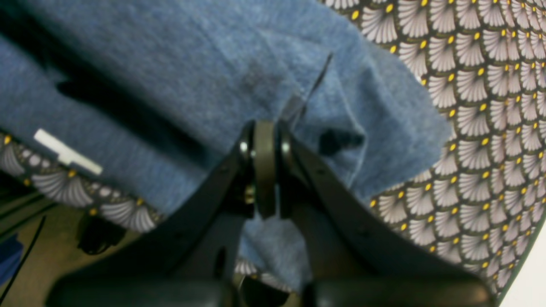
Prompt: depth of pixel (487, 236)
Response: 22.0 centimetres.

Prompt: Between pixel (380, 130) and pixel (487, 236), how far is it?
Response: 18.9 centimetres.

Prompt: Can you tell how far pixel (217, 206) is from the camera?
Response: 6.8 centimetres.

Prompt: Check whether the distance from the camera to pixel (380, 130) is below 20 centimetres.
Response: Yes.

